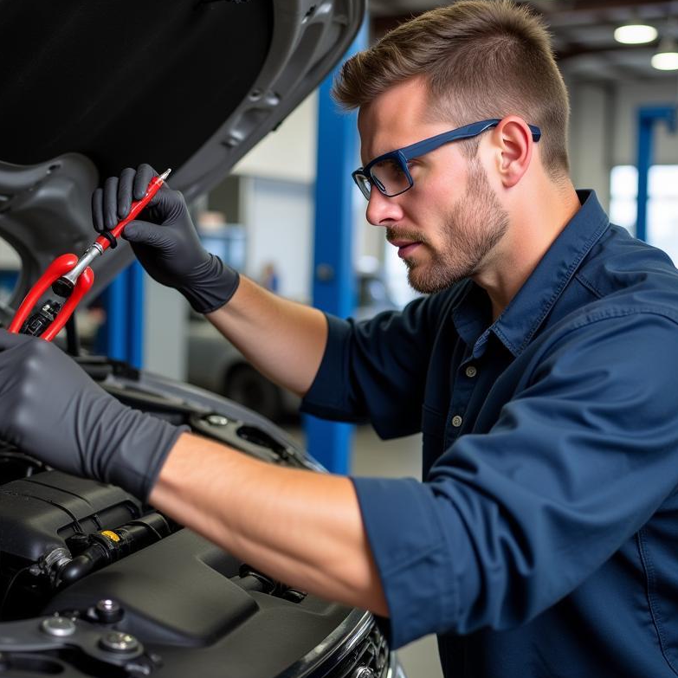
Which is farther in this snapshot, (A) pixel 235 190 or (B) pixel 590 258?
(A) pixel 235 190

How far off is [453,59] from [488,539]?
0.75 metres

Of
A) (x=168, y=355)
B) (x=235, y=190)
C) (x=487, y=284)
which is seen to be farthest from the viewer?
(x=235, y=190)

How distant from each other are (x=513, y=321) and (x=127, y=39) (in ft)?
2.60

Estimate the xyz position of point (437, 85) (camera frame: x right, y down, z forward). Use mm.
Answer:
(144, -370, 1382)

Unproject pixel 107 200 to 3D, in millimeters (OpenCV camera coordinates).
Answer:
(-383, -229, 1556)

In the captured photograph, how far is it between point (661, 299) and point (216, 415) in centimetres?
112

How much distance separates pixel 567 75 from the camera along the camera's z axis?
15.0 metres

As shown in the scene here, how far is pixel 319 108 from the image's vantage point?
373 cm

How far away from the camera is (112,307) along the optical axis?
4.30m

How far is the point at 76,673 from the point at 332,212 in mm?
2904

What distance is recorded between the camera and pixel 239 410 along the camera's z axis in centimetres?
219

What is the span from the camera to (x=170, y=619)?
44.9 inches

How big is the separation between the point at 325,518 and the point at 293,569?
2.9 inches

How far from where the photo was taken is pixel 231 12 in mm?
1620

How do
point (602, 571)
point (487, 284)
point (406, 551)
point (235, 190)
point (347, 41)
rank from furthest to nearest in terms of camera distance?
point (235, 190)
point (347, 41)
point (487, 284)
point (602, 571)
point (406, 551)

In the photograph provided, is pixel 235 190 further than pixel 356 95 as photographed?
Yes

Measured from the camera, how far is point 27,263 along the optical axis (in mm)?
2163

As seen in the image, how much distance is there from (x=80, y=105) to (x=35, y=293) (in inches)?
17.8

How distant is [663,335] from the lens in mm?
1127

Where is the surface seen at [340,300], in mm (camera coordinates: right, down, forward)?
(6, -150, 3721)

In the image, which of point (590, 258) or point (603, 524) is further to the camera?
point (590, 258)

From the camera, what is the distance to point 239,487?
3.31 feet
